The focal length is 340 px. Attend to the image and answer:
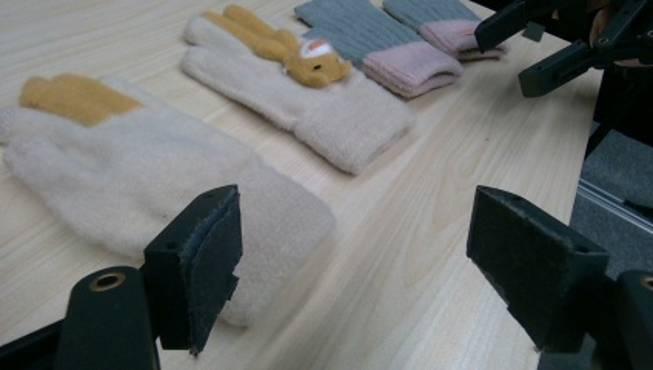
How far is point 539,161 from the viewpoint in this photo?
9.66 inches

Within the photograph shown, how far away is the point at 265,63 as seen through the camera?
0.824 feet

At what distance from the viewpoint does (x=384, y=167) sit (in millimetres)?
218

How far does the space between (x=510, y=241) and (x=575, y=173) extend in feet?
0.691

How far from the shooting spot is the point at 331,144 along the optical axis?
0.204m

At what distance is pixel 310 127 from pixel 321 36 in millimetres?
125

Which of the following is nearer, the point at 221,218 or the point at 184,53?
the point at 221,218

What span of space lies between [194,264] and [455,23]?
0.352 metres

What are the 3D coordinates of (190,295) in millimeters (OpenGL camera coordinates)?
(-28, -22, -68)

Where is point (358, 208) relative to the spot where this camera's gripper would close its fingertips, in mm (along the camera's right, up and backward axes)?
(9, -6, -80)

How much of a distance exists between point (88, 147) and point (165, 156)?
0.045 m

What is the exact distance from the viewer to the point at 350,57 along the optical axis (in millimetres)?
274

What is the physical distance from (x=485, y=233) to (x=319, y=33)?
257mm

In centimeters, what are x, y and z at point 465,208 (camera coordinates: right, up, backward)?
(8.6, -1.5, -20.6)

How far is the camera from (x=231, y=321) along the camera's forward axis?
0.439ft

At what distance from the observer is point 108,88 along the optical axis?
0.688ft

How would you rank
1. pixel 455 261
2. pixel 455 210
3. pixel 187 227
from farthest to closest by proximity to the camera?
pixel 455 210 > pixel 455 261 > pixel 187 227

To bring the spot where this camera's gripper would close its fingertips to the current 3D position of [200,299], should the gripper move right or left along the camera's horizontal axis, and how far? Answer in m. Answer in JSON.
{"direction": "left", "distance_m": 0.037}

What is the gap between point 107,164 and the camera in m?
0.160

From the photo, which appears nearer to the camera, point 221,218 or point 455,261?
point 221,218

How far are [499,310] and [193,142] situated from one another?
0.598ft

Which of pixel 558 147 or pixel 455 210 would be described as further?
pixel 558 147

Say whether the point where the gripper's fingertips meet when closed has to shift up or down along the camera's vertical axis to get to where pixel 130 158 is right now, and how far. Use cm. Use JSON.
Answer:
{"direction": "up", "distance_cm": 2.0}

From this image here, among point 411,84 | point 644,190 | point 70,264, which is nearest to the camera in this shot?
point 70,264

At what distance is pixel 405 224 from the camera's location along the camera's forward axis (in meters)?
0.192

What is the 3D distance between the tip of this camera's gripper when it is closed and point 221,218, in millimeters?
46

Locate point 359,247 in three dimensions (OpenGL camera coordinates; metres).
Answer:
(0.018, -0.033, -0.179)
